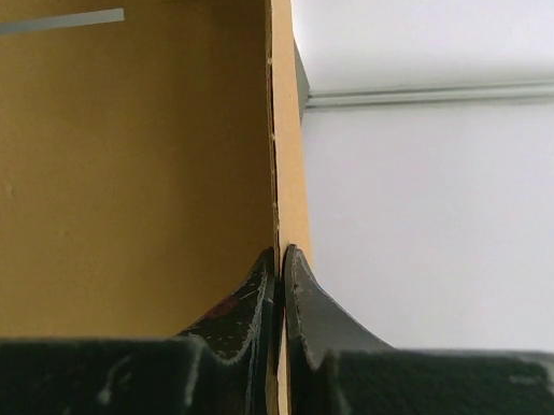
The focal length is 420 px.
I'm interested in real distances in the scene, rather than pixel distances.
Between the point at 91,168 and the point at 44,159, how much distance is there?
0.87 inches

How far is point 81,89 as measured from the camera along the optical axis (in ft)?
0.592

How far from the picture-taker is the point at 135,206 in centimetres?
18.8

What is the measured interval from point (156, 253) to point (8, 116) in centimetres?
8.8

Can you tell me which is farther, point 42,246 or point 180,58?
point 42,246

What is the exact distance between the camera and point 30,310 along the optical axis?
8.21 inches

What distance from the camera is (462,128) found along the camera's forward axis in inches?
28.18

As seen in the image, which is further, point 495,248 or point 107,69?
point 495,248

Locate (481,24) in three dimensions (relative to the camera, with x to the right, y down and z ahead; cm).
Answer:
(31.8, -28.5, 63.4)

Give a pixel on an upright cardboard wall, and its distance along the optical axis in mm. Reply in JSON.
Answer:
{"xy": [288, 98], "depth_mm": 145}

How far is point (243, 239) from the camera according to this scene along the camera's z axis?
182 mm

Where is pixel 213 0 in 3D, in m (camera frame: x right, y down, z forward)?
(-0.025, -0.080, 0.162)

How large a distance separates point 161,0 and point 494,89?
2.318 ft

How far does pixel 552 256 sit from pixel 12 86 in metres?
0.636

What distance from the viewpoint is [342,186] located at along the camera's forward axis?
28.53 inches

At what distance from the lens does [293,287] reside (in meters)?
0.105

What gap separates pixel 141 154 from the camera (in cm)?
18.3
